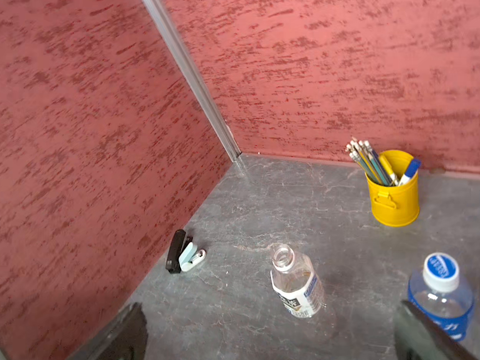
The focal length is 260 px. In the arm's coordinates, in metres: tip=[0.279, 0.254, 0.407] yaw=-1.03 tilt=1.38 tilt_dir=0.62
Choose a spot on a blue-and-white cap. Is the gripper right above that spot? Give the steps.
Blue-and-white cap: pixel (441, 269)
Where the gripper would land: below the picture
Offset right in the picture ≈ 0.110 m
Offset up in the picture ≈ 0.106 m
Picture right, in the arm's axes = (cos(yaw), sin(yaw)) = (cos(-1.03), sin(-1.03)) = (0.515, -0.857)
Picture up, in the arm's axes = (-sin(yaw), cos(yaw)) = (0.857, 0.515)
Move = offset right × picture right + offset up × picture up = 0.110 × (0.515, -0.857) + 0.106 × (0.857, 0.515) = (0.147, -0.040) m
Target = tip + move = (0.279, 0.254) + (0.147, -0.040) = (0.426, 0.214) m
Length of the move = √(0.147² + (-0.040)²) = 0.152 m
Lined up (within 0.02 m)? 0.152 ≥ 0.02, so no
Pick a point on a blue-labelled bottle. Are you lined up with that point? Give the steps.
Blue-labelled bottle: pixel (439, 304)
Where the gripper would land: below the picture
Offset right in the picture ≈ 0.102 m
Offset up in the picture ≈ 0.092 m
Picture right, in the arm's axes = (cos(yaw), sin(yaw)) = (cos(-1.03), sin(-1.03)) = (0.515, -0.857)
Picture up, in the arm's axes = (-sin(yaw), cos(yaw)) = (0.857, 0.515)
Move = offset right × picture right + offset up × picture up = 0.102 × (0.515, -0.857) + 0.092 × (0.857, 0.515) = (0.131, -0.040) m
Target = tip + move = (0.279, 0.254) + (0.131, -0.040) = (0.410, 0.214) m
Length of the move = √(0.131² + (-0.040)²) = 0.137 m
Lined up (within 0.02 m)? 0.137 ≥ 0.02, so no
